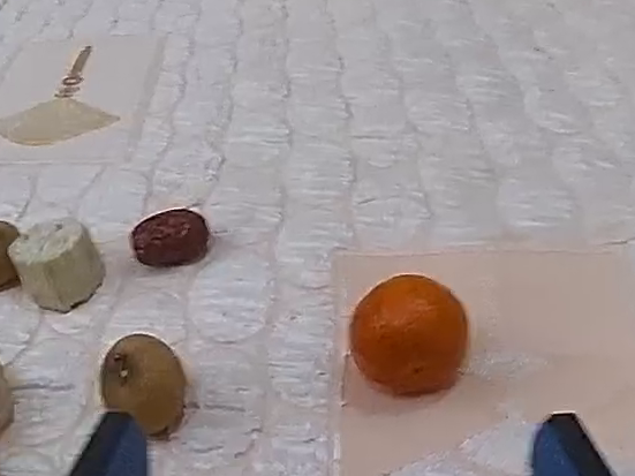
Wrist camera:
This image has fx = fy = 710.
The true width of the orange at (408,334) is 3.3 centimetres.
The tan fruit at (138,382) has a depth from the camera of 19.3 centimetres.
The distance from the orange at (408,334) to the tan fruit at (138,382) is 7.6 centimetres.
